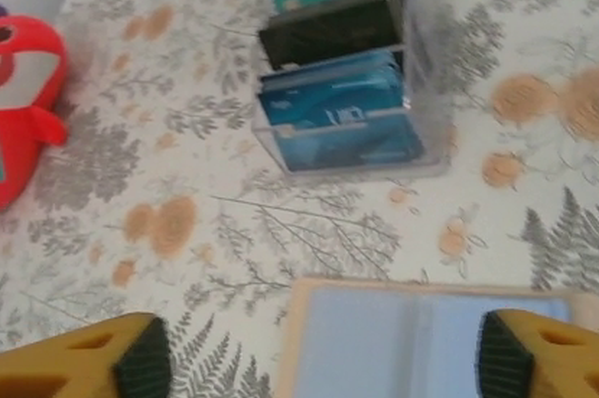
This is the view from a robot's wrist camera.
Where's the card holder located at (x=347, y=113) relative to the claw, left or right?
It's right for the card holder located at (x=347, y=113).
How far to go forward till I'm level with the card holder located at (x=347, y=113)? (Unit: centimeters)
Close to 21.3 centimeters.
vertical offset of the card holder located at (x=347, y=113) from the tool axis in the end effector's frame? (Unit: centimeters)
Go 5.5 centimeters down.
